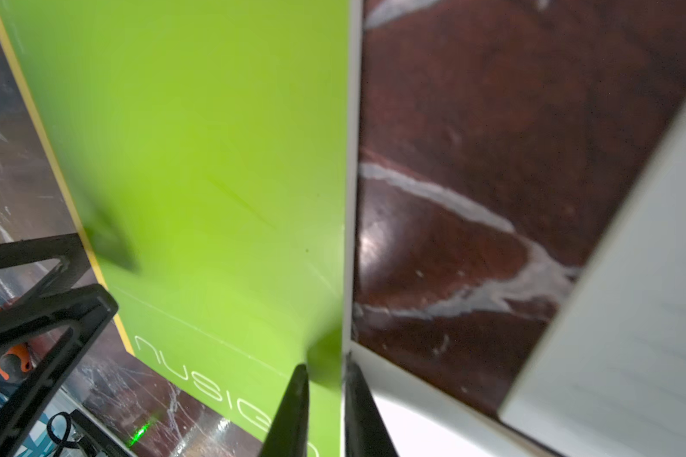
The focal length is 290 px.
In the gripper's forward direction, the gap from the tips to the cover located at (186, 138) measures 2.5 cm.
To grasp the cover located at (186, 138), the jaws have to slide left.
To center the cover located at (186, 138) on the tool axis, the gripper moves 4.2 cm left and 6.8 cm up.
